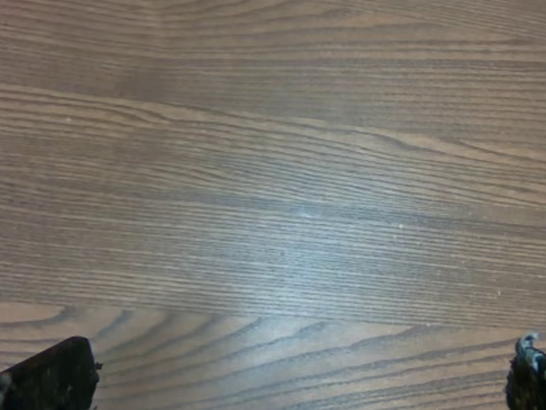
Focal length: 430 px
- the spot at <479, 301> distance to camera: 0.330 m
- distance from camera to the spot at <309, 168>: 0.347 m
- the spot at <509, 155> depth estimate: 0.370 m
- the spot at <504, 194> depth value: 0.359 m
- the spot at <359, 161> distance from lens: 0.353 m
